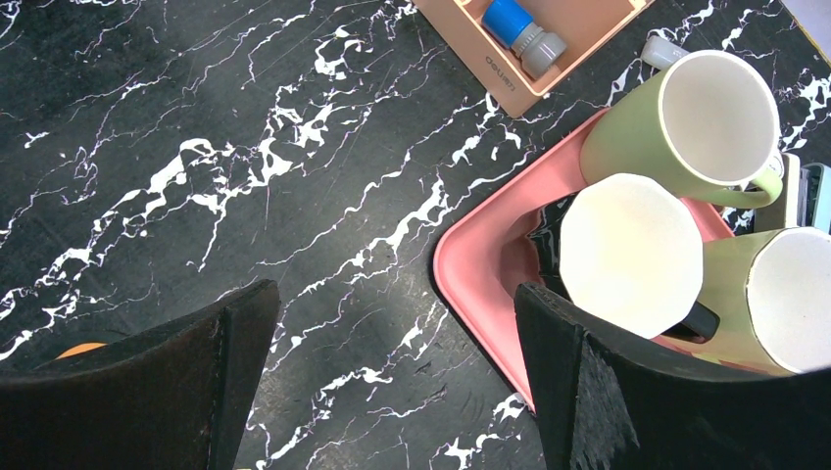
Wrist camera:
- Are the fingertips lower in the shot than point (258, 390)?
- no
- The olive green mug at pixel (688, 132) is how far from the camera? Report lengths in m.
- 0.275 metres
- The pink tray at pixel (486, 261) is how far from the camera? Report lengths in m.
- 0.314 metres
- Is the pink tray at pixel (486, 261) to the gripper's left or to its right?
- right
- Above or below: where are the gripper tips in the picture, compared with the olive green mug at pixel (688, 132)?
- below
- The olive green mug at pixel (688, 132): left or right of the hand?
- right
